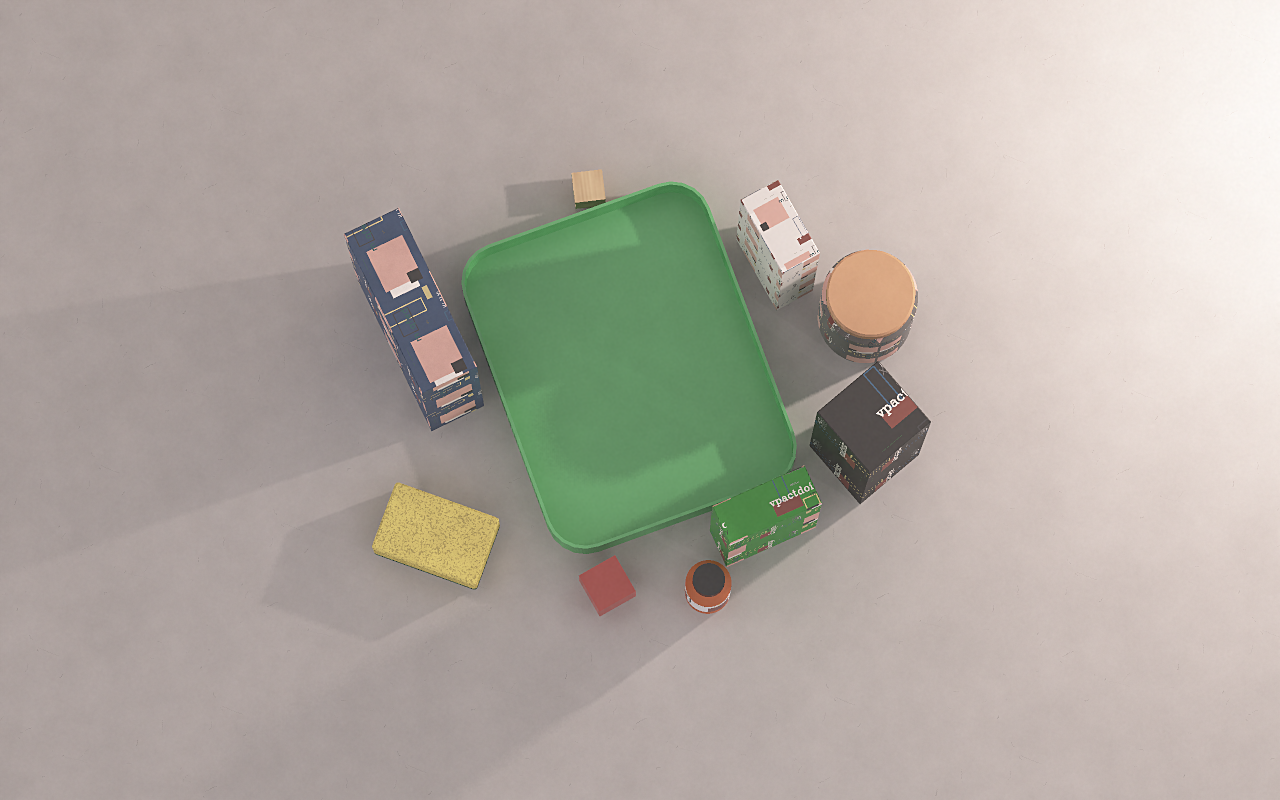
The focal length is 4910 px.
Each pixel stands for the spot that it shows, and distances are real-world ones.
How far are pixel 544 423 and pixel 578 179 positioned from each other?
0.765ft

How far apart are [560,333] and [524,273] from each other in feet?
0.220

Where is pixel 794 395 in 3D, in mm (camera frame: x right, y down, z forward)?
(146, -4, 4639)

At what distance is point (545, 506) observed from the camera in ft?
15.152

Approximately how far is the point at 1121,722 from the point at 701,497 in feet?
1.462

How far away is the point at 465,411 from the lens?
4.616m

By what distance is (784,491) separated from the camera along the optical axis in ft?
14.631

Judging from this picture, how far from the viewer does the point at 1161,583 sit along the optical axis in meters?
4.610

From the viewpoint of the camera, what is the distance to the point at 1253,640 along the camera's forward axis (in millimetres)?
4601

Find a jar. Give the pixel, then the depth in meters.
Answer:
(867, 306), 4.523 meters

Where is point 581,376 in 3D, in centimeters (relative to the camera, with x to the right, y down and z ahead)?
(-5.5, -2.2, 463.9)

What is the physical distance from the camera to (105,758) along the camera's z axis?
4.582 metres

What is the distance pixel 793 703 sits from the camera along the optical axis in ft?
15.063

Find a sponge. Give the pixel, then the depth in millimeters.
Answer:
(436, 535), 4578 millimeters

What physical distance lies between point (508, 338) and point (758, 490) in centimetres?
32.8

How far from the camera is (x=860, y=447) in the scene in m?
4.429
